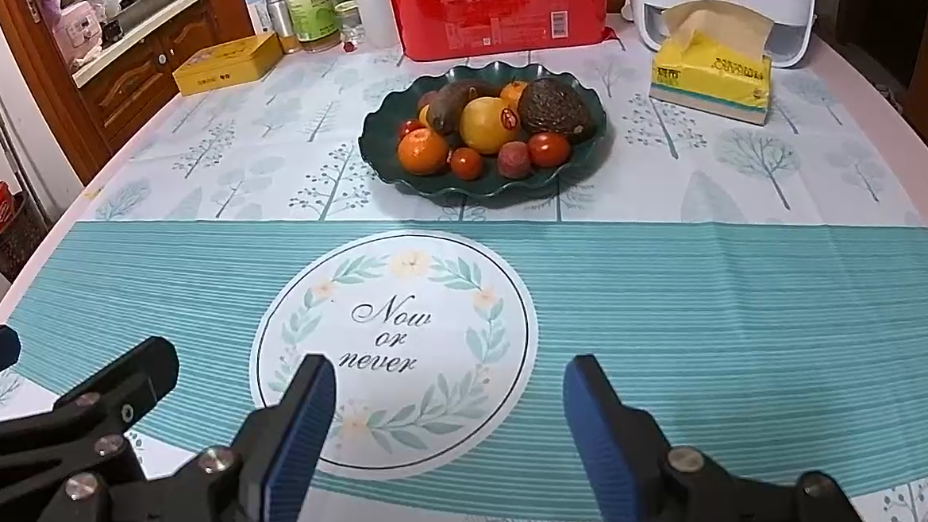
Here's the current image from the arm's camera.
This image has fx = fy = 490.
(1) Estimate the true distance between the yellow tissue box at 241,61 and the sticker at 427,330. Answer in metres. Roughly is fine.
Solution: 0.60 meters.
(2) what length is the avocado at 550,104
Answer in metres. Roughly is fine.
Solution: 0.07 meters.
(3) Guess how far the dark green scalloped plate is from the lens. Answer in metres. Roughly is fine.
Solution: 0.47 meters.
